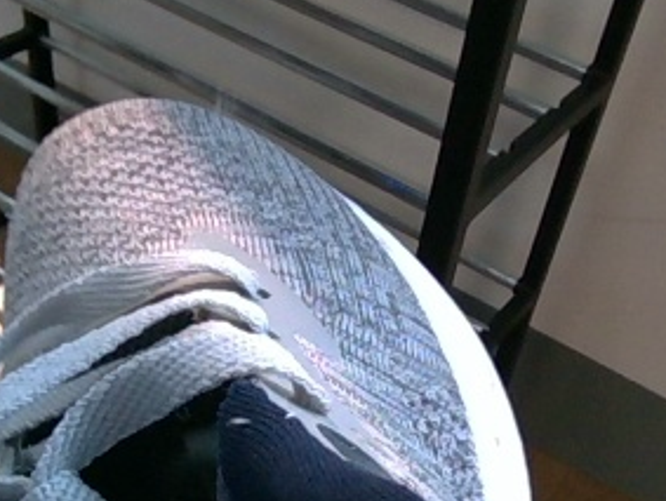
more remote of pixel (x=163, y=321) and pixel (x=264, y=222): pixel (x=264, y=222)
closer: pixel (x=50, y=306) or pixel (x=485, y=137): pixel (x=50, y=306)
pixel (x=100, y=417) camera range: 4.2 inches
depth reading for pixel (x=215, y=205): 6.9 inches
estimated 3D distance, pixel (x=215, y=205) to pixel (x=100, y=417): 2.8 inches
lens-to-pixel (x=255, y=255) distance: 6.3 inches
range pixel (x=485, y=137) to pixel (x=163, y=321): 12.4 inches
